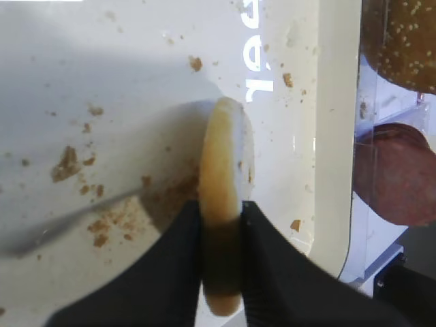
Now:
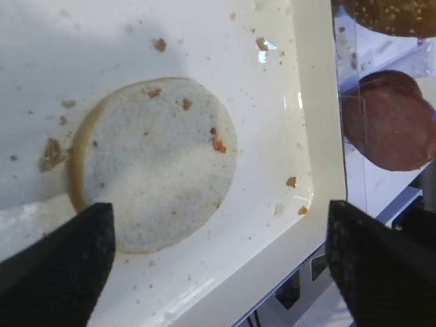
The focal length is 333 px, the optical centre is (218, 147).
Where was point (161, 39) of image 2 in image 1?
[198, 58]
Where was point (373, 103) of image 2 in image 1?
[386, 154]
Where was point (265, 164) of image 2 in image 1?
[274, 202]
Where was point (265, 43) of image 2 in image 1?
[291, 79]
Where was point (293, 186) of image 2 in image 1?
[296, 229]
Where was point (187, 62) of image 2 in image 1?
[217, 86]
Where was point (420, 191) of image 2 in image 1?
[401, 247]
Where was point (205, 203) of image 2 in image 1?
hidden
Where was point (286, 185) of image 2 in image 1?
[290, 228]
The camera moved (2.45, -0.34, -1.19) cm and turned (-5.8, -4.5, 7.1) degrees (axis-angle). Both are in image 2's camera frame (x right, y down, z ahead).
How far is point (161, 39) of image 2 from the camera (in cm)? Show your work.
Same point in image 1: (198, 58)
Lens distortion: small
Corrected for the turn = (198, 58) rotated by (5.8, 4.5, -7.1) degrees = (211, 23)
Shift in x = 211 − 161 = 50 px
Pixels from centre = 211 − 218 = -7 px
Depth = (focal length × move right − pixels from centre × move ahead) ÷ shift = (333 × 2.45 − (-7) × (-1.19)) ÷ 50 = (815.85 − 8.33) ÷ 50 = 807.52 ÷ 50 = 16.2 cm
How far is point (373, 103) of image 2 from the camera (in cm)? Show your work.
Same point in image 1: (386, 154)
Lens distortion: small
Corrected for the turn = (386, 154) rotated by (5.8, 4.5, -7.1) degrees = (419, 96)
Shift in x = 419 − 373 = 46 px
Pixels from centre = 419 − 218 = 201 px
Depth = (focal length × move right − pixels from centre × move ahead) ÷ shift = (333 × 2.45 − 201 × (-1.19)) ÷ 46 = (815.85 − (-239.19)) ÷ 46 = 1055.04 ÷ 46 = 22.9 cm
